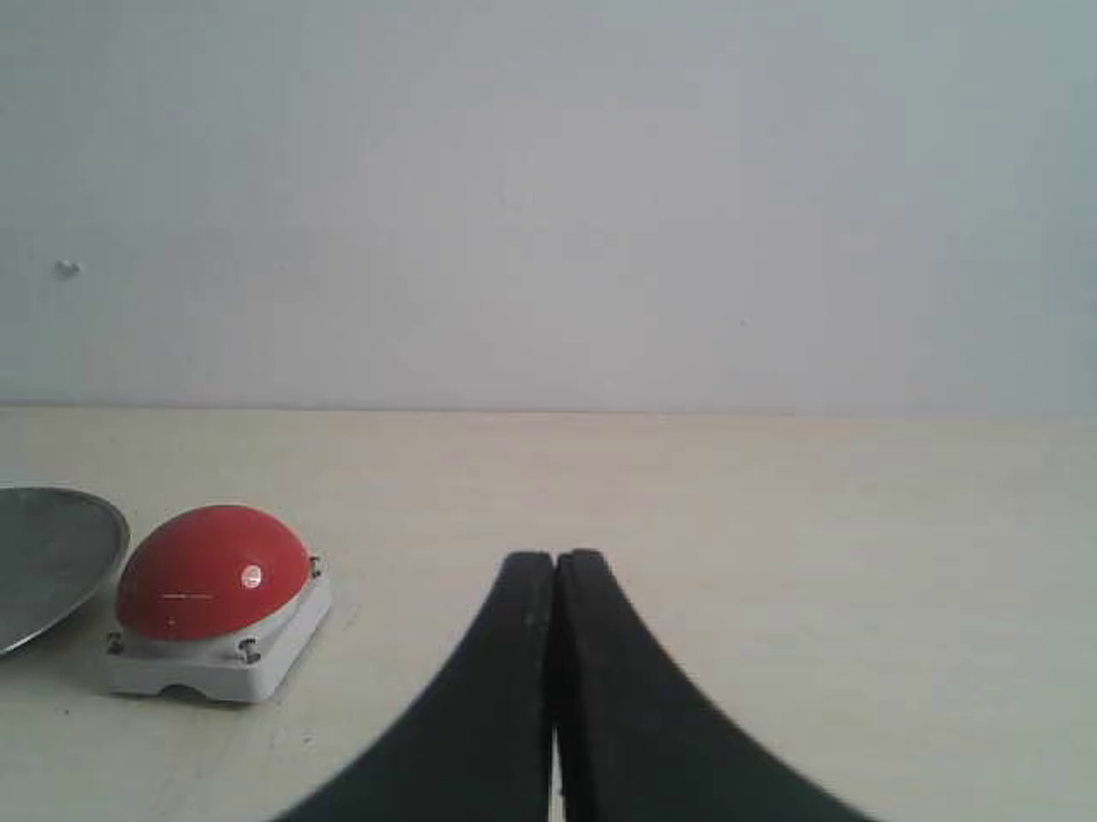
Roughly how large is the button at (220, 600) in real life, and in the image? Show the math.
Physical size ≈ 9.2 cm
Edges: (212, 699), (228, 506)
Apparent size = √((228 − 212)² + (699 − 506)²) = 194 px
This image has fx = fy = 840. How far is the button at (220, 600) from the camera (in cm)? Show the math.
Depth = focal length × physical size ÷ apparent size = 840 × 9.2 ÷ 194 = 39.8 cm
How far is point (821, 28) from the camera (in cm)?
59.2
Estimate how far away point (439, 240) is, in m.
0.669
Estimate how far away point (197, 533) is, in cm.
41.9
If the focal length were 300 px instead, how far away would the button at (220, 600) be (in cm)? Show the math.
Depth = focal length × physical size ÷ apparent size = 300 × 9.2 ÷ 194 = 14.2 cm
